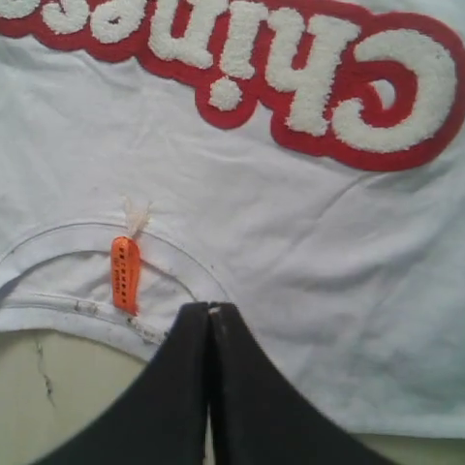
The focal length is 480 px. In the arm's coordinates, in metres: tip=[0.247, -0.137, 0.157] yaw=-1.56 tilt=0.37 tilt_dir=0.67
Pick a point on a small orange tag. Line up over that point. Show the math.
Small orange tag: pixel (125, 249)
Where the gripper would land: (275, 244)
Offset right in the picture ~ -0.092 m
Offset up in the picture ~ -0.005 m
Picture right, in the arm's axes = (cos(yaw), sin(yaw)) = (cos(-1.56), sin(-1.56)) = (0.011, -1.000)
Picture up, in the arm's axes = (-sin(yaw), cos(yaw)) = (1.000, 0.011)
Move = offset right * picture right + offset up * picture up = -0.092 * (0.011, -1.000) + (-0.005) * (1.000, 0.011) = (-0.006, 0.092) m
Target = tip + move = (0.247, -0.137) + (-0.006, 0.092) = (0.241, -0.045) m
Length of the move = sqrt((-0.006)**2 + 0.092**2) = 0.092 m
Lined up before the move (within 0.02 m)? 0.092 >= 0.02, so no
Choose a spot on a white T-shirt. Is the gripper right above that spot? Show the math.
White T-shirt: pixel (319, 150)
Where the gripper would land: (275, 244)
Offset right in the picture ~ 0.025 m
Offset up in the picture ~ 0.056 m
Picture right, in the arm's axes = (cos(yaw), sin(yaw)) = (cos(-1.56), sin(-1.56)) = (0.011, -1.000)
Picture up, in the arm's axes = (-sin(yaw), cos(yaw)) = (1.000, 0.011)
Move = offset right * picture right + offset up * picture up = 0.025 * (0.011, -1.000) + 0.056 * (1.000, 0.011) = (0.056, -0.024) m
Target = tip + move = (0.247, -0.137) + (0.056, -0.024) = (0.303, -0.161) m
Length of the move = sqrt(0.056**2 + (-0.024)**2) = 0.061 m
Lined up (within 0.02 m)? 0.061 >= 0.02, so no
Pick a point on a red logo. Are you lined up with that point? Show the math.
Red logo: pixel (366, 89)
Where the gripper would land: (275, 244)
Offset right in the picture ~ 0.050 m
Offset up in the picture ~ 0.088 m
Picture right, in the arm's axes = (cos(yaw), sin(yaw)) = (cos(-1.56), sin(-1.56)) = (0.011, -1.000)
Picture up, in the arm's axes = (-sin(yaw), cos(yaw)) = (1.000, 0.011)
Move = offset right * picture right + offset up * picture up = 0.050 * (0.011, -1.000) + 0.088 * (1.000, 0.011) = (0.089, -0.049) m
Target = tip + move = (0.247, -0.137) + (0.089, -0.049) = (0.336, -0.186) m
Length of the move = sqrt(0.089**2 + (-0.049)**2) = 0.102 m
Lined up (within 0.02 m)? 0.102 >= 0.02, so no
